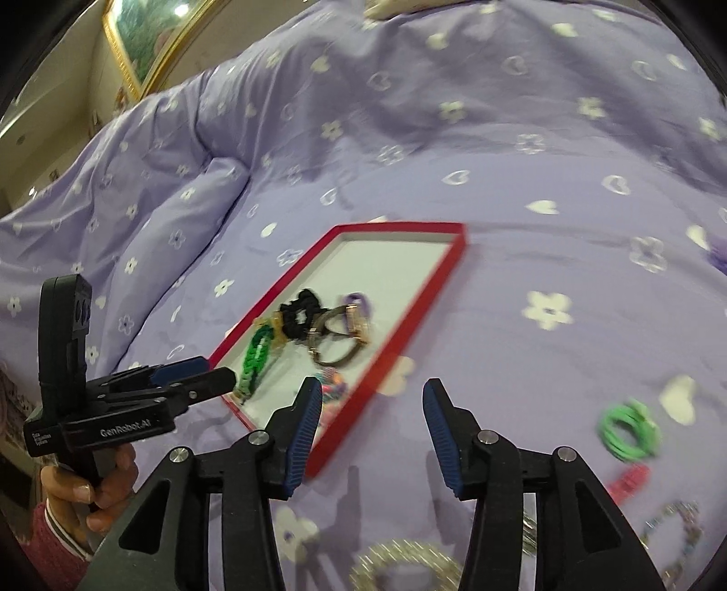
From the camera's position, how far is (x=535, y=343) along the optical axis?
7.45 inches

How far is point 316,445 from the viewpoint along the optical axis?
173mm

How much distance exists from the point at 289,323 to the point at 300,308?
0.101 feet

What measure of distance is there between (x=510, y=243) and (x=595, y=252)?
0.315 ft

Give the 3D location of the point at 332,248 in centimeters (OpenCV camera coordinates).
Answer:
(-5.5, -9.6, 41.4)

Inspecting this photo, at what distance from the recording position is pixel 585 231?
0.23 metres

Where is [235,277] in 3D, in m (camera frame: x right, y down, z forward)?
(-0.244, -0.063, 0.465)

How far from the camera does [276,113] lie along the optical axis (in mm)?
499

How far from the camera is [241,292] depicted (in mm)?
421

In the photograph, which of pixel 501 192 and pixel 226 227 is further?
pixel 226 227

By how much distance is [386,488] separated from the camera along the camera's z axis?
0.514 feet

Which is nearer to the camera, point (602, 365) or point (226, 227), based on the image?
point (602, 365)

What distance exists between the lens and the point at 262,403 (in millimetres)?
255

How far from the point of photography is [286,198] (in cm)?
56.1

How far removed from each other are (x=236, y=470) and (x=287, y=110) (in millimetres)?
663

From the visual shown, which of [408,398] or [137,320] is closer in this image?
[408,398]

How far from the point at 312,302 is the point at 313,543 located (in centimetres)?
24.7
